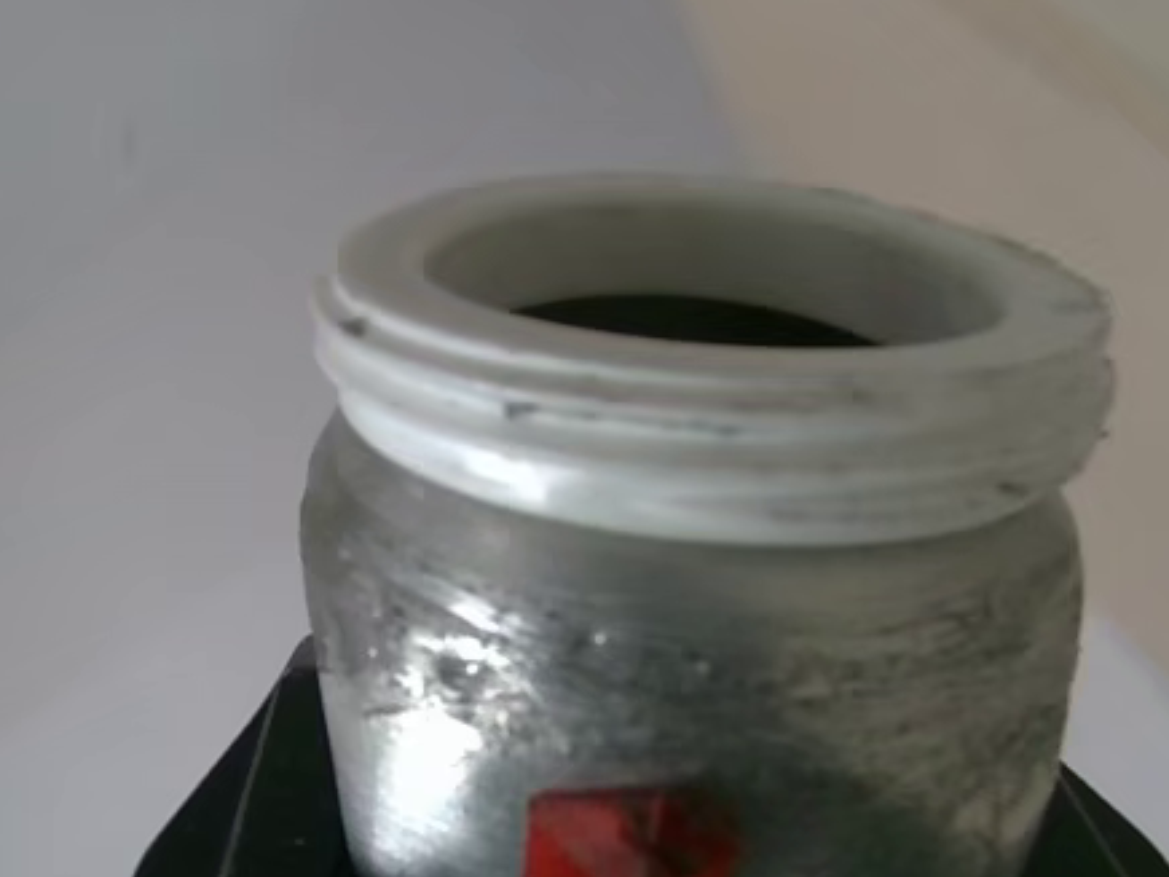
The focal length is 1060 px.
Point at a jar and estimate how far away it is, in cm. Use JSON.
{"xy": [690, 535], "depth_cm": 5.3}
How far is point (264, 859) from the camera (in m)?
0.063
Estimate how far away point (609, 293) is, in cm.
6.9
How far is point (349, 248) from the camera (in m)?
0.063
